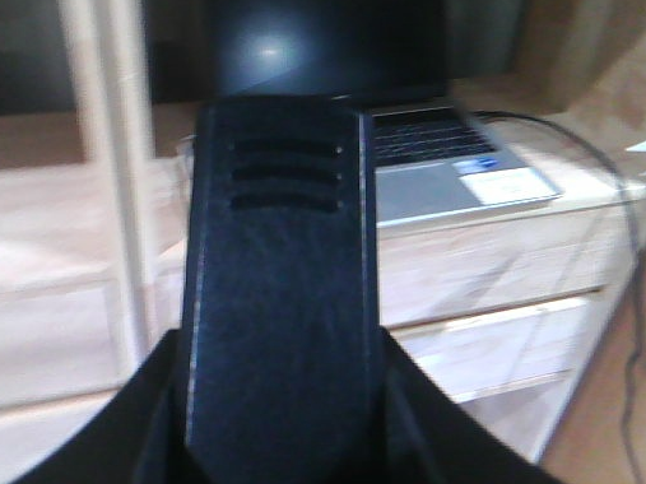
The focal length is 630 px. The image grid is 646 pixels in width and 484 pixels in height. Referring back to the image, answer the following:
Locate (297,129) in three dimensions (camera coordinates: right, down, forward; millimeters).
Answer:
(-5, -21, 114)

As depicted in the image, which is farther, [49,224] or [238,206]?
[49,224]

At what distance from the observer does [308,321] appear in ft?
0.339

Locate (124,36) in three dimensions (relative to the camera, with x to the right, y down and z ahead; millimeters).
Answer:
(-138, -143, 424)

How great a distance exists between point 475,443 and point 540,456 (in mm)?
1126

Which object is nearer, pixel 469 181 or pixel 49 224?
pixel 49 224

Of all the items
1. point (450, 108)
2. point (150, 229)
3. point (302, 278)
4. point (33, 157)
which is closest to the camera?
point (302, 278)

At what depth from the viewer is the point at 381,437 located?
0.336 feet

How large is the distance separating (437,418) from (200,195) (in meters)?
0.053

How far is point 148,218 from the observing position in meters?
0.520

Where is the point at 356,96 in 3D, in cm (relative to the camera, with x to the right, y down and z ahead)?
(4.1, -18.1, 77.6)

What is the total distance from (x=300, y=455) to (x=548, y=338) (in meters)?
0.810

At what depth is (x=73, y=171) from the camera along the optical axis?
64.1cm

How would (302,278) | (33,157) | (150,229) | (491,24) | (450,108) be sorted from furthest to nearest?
(491,24) > (450,108) > (33,157) > (150,229) > (302,278)

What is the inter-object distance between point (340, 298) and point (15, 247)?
1.712 ft

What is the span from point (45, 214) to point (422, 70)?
48.7 centimetres

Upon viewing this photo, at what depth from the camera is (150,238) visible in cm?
53.4

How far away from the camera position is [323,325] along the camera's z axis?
10.3 cm

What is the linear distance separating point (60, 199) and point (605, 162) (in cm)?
60.0

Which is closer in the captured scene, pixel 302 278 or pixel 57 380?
pixel 302 278

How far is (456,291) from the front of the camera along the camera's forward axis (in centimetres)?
72.1

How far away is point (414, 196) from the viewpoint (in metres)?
0.645

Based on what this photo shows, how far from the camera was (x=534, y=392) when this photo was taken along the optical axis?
0.934 metres
